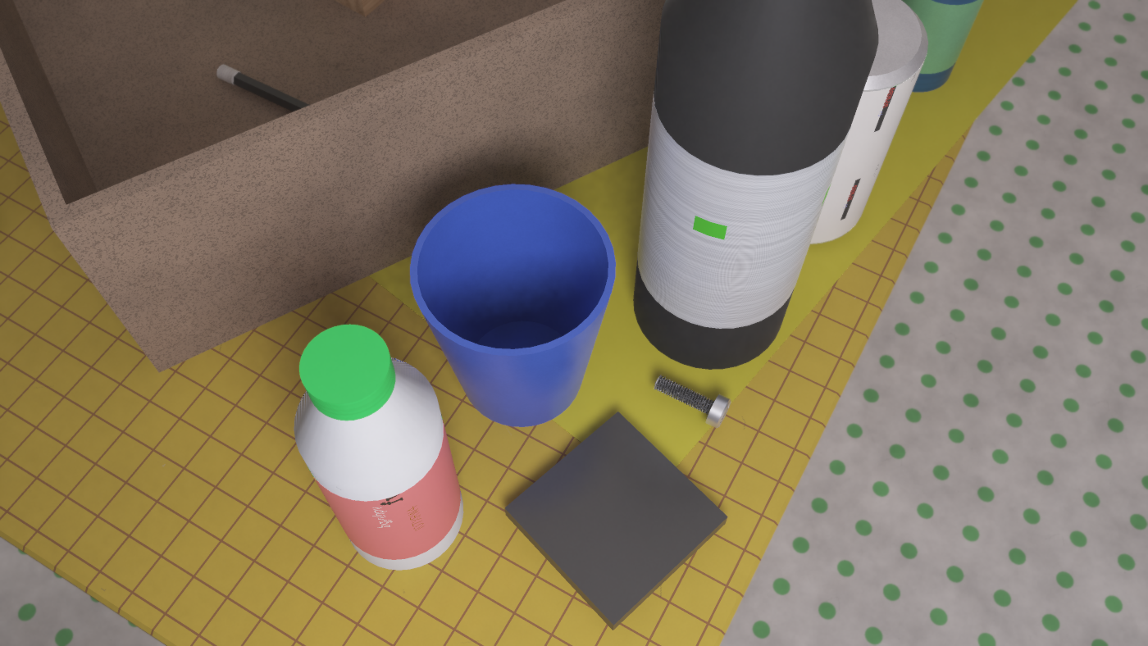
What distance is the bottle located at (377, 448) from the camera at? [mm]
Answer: 357 millimeters
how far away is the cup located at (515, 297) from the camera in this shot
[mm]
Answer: 495 millimeters
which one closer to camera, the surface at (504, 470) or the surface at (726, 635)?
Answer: the surface at (504, 470)
